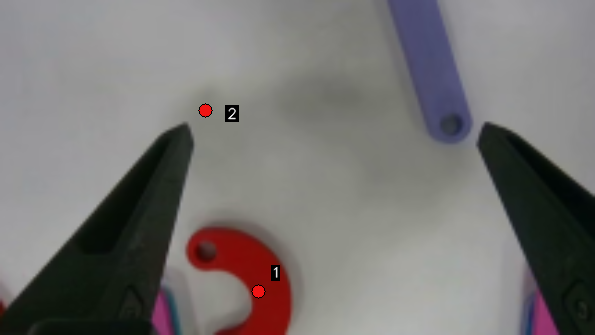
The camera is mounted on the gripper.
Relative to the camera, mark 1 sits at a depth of 17 cm.
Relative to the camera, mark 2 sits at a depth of 17 cm.
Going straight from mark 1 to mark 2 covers 8 cm.
